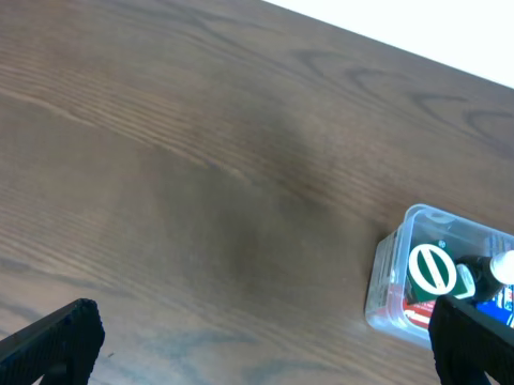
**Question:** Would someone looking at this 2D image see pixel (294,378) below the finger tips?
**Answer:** yes

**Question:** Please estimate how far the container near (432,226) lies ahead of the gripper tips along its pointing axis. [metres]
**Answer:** 0.254

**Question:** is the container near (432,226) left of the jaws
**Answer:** no

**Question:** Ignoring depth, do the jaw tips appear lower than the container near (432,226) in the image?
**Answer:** yes

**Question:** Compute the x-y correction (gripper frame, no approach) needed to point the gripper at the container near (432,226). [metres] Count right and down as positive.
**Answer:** [0.192, 0.127]

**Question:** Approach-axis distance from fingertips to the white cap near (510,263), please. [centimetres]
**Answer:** 19.9

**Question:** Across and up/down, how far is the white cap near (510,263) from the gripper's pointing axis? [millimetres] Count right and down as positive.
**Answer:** [245, 136]

